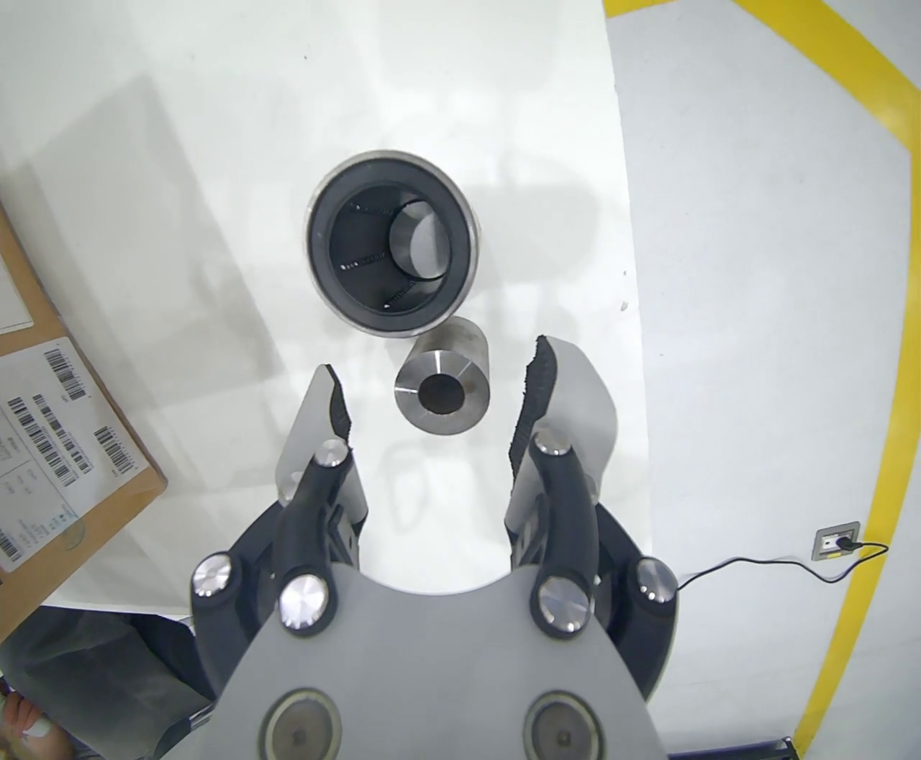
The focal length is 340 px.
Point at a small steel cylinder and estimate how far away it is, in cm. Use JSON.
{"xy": [442, 381], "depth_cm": 13.3}
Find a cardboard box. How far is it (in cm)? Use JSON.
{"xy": [78, 473], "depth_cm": 19.1}
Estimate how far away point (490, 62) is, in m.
0.13
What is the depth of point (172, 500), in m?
0.25
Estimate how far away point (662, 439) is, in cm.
82.1
